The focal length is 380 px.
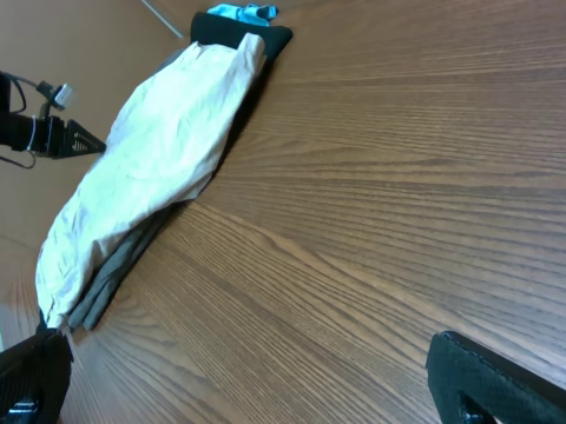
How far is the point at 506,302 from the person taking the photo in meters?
0.270

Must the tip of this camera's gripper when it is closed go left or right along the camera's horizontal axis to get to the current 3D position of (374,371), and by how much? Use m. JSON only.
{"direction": "right", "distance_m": 0.077}

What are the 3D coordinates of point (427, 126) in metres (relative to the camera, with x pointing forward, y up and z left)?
(0.377, 0.082, -0.137)

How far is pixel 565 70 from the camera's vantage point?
32.6cm

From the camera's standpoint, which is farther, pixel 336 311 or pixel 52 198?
pixel 52 198

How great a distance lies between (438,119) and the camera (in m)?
0.373

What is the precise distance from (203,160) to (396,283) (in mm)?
324

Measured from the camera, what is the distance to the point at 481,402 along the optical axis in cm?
7.8

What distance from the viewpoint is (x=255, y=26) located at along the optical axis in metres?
0.664

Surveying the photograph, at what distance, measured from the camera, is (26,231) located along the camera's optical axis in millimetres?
865

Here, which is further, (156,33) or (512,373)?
(156,33)

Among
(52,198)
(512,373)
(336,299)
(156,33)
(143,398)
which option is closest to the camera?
(512,373)

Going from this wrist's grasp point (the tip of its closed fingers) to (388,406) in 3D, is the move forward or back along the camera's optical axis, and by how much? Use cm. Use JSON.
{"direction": "forward", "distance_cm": 18.5}

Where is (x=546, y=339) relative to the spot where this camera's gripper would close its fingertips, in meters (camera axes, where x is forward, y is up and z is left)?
(0.154, -0.044, -0.170)

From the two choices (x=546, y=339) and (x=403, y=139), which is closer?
(x=546, y=339)

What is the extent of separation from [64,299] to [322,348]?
1.409 ft

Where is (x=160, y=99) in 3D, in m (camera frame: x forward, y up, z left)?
(0.665, 0.201, 0.218)

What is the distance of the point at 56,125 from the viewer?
0.597 m

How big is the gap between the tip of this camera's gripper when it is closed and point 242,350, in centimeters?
30.1

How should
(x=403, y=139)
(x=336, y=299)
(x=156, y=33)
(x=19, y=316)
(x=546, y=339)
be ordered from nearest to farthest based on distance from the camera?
(x=546, y=339) → (x=336, y=299) → (x=403, y=139) → (x=19, y=316) → (x=156, y=33)

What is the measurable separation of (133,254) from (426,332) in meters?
0.423

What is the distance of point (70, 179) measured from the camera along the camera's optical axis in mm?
899

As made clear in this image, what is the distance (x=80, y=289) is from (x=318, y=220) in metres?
0.380

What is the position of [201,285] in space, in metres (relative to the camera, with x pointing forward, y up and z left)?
(0.457, -0.089, 0.100)

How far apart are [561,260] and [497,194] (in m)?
0.066

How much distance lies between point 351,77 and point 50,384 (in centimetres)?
46.8

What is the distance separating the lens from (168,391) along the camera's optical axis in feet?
1.331
